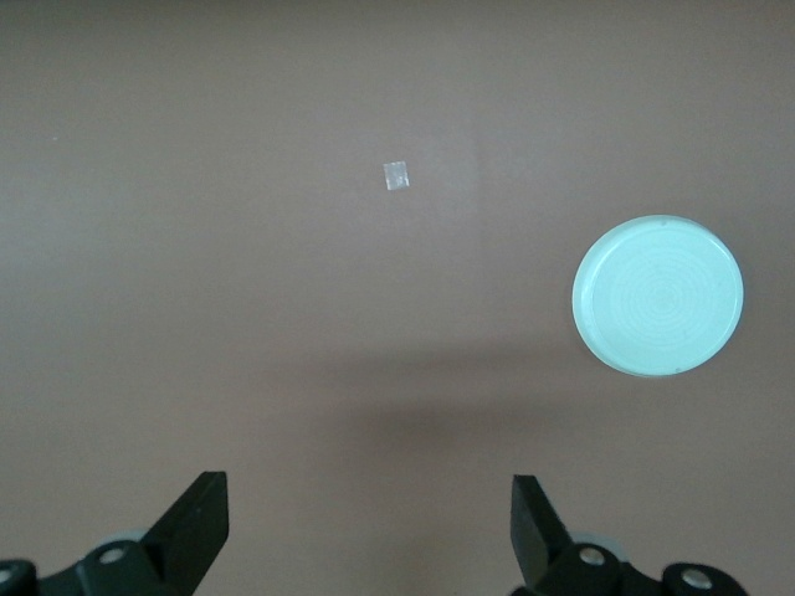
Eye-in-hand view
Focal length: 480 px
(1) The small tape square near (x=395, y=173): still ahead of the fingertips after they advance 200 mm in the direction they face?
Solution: Yes.
